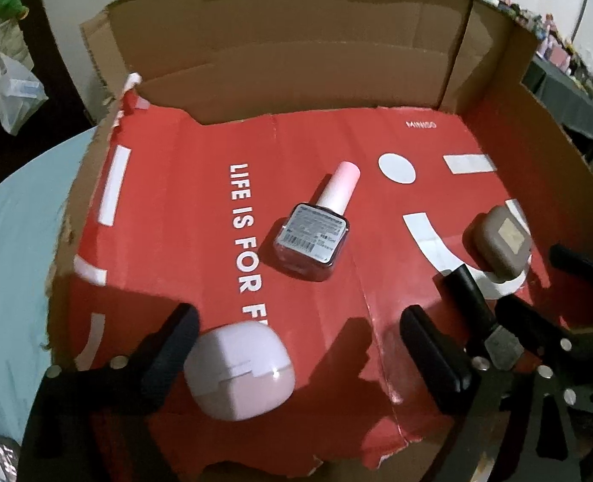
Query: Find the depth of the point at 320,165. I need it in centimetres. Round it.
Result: roughly 18 centimetres
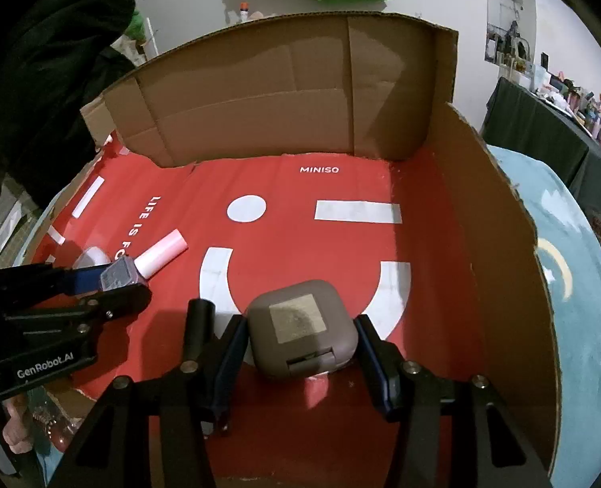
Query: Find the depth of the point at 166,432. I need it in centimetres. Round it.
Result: roughly 4 centimetres
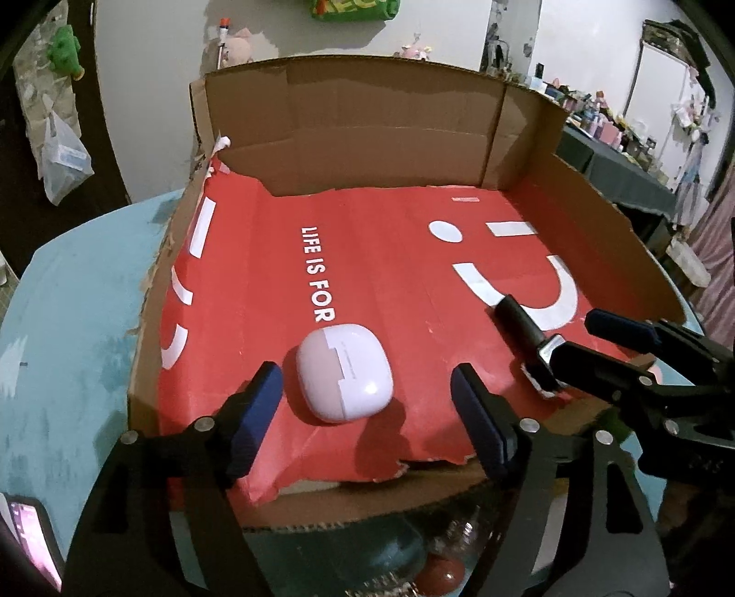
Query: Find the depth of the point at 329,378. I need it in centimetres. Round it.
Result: roughly 13 centimetres
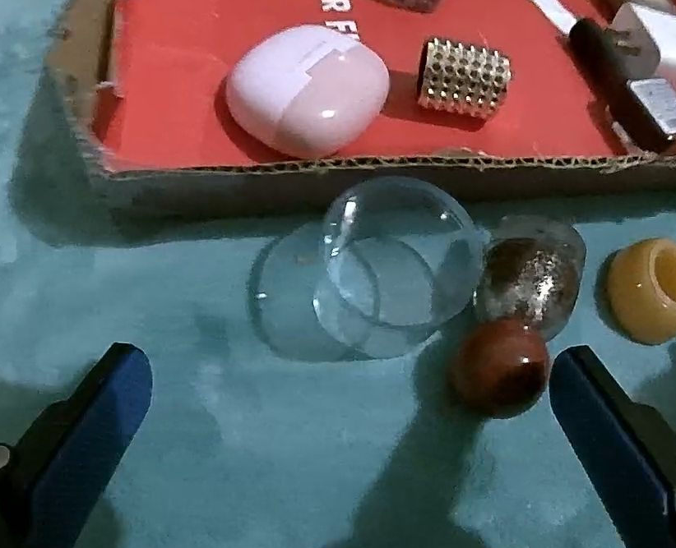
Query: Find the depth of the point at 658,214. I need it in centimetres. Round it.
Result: roughly 17 centimetres
